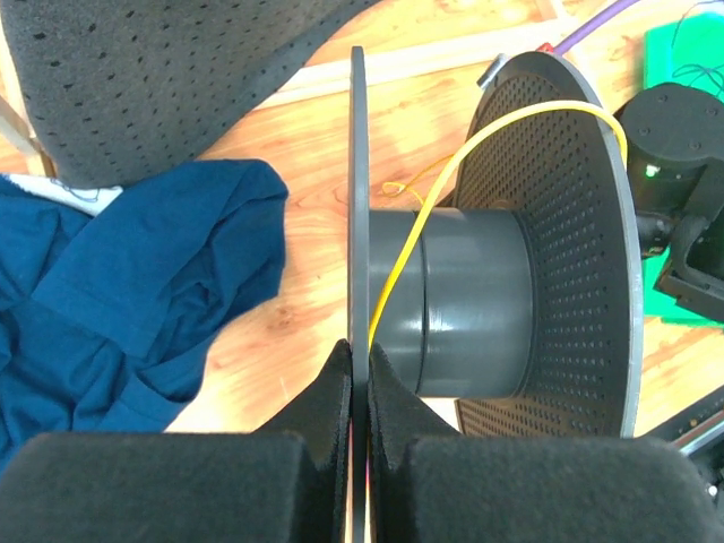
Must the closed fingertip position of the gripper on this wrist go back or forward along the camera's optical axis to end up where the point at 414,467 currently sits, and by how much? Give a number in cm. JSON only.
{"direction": "back", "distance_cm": 11.4}

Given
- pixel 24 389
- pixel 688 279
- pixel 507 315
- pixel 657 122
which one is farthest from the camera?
pixel 24 389

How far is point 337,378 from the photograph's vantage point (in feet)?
0.333

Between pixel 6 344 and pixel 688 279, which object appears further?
pixel 6 344

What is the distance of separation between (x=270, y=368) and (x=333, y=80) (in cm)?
29.6

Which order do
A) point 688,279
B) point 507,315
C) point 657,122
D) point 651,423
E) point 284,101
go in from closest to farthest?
1. point 507,315
2. point 657,122
3. point 688,279
4. point 284,101
5. point 651,423

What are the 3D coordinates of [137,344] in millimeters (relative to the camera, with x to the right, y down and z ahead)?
(-185, 60, 401)

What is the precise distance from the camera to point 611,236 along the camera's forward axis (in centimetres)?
12.9

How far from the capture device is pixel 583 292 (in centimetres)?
14.1

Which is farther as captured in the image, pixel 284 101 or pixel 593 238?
pixel 284 101

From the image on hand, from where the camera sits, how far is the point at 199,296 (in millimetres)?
432

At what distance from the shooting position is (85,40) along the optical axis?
20.9 cm

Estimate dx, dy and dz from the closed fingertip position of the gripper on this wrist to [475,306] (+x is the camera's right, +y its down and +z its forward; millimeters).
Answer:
(41, -8, 26)

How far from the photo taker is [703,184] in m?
0.277

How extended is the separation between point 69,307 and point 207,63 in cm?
22.3

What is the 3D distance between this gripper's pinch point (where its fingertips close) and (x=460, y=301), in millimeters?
45

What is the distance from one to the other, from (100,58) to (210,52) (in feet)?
0.387

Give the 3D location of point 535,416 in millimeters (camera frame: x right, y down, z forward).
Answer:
(59, 49, 165)

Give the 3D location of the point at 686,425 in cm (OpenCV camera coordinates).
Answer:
(37.5, 17.9, 55.6)

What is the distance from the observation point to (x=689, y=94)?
0.281 metres

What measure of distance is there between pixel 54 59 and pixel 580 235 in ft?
0.724

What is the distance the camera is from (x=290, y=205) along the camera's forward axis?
0.495 m

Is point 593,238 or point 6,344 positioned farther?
point 6,344

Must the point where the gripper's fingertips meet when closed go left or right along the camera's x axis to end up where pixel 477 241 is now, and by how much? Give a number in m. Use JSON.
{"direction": "right", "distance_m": 0.045}

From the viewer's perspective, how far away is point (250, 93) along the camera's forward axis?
0.451 metres

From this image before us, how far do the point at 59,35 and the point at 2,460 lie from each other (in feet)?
1.116
